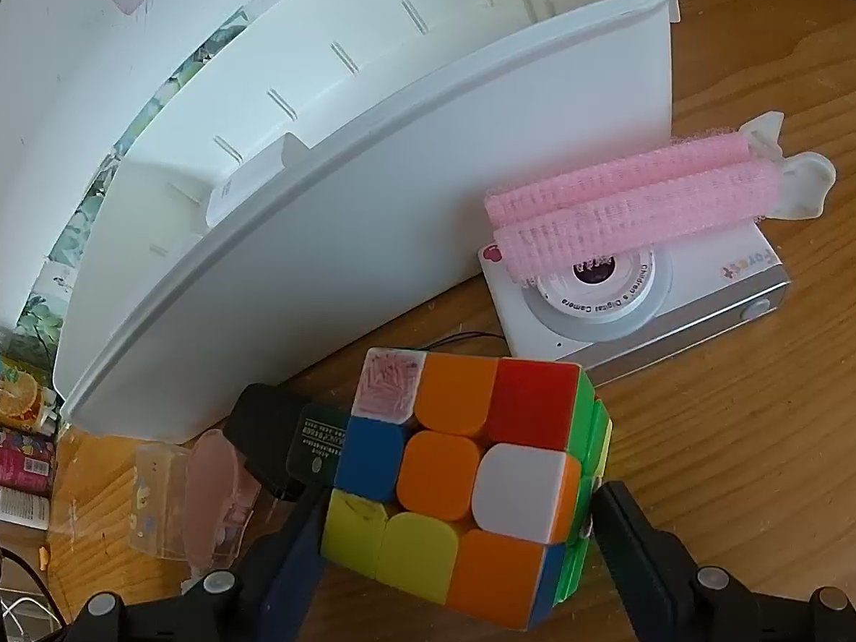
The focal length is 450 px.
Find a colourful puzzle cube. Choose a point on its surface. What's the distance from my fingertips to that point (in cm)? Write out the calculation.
Where the fingertips would meet: pixel (472, 496), depth ~ 12.9 cm
Colourful puzzle cube: pixel (467, 484), depth ~ 9.0 cm
Forward = object depth - fingertip depth = 9.0 - 12.9 = -3.9 cm
Right of the fingertips ~ -0.1 cm
Down from the fingertips ~ -1.4 cm
Distance = sqrt(forward**2 + right**2 + down**2) = sqrt((-3.9)**2 + (-0.1)**2 + (-1.4)**2) = 4.1 cm
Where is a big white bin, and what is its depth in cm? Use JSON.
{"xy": [388, 150], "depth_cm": 10.2}
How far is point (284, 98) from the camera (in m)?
0.27
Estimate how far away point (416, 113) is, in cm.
9.3
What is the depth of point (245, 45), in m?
0.22
